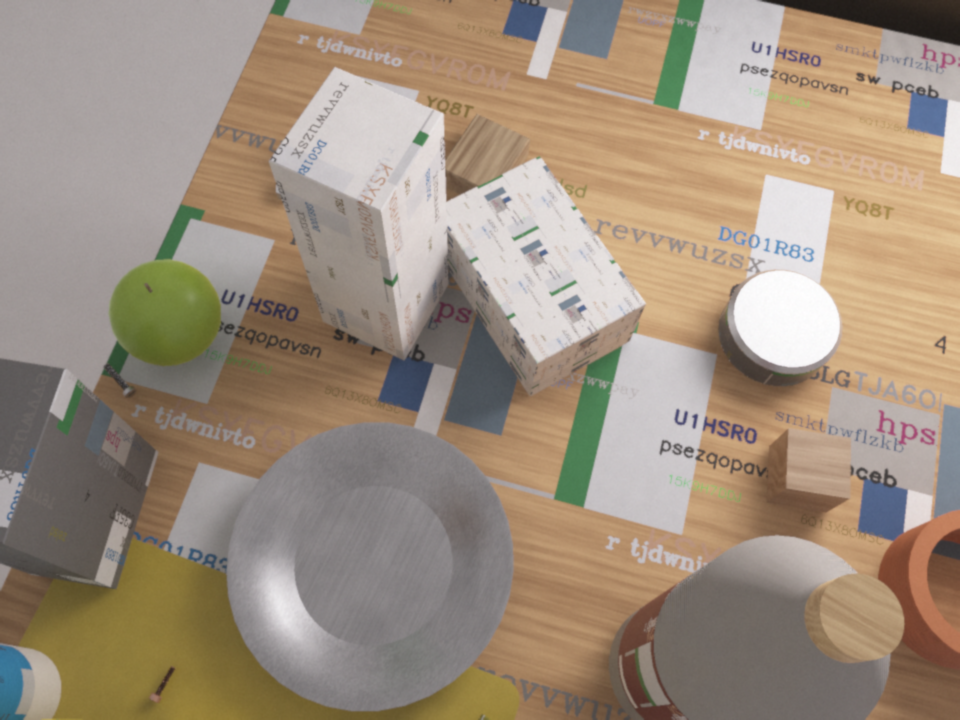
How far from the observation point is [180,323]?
0.636 meters

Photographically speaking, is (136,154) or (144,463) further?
(136,154)

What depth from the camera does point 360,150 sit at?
50.8cm

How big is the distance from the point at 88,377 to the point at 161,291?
975 millimetres

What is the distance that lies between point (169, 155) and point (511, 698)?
135.5 centimetres

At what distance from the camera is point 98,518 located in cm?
57.9

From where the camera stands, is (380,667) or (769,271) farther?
(769,271)

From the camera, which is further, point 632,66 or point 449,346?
point 632,66

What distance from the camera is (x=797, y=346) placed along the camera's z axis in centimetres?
66.7

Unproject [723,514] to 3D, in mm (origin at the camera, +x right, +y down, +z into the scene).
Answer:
(174, 111, 655)

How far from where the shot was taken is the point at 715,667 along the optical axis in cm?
38.4

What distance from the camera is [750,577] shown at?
1.260 feet

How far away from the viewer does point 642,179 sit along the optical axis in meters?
0.759

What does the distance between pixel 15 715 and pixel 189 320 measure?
0.877 ft

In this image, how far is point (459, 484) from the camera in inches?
25.27

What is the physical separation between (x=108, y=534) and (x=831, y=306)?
53.3 cm

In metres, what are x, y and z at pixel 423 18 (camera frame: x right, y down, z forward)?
(-0.050, -0.305, 0.817)
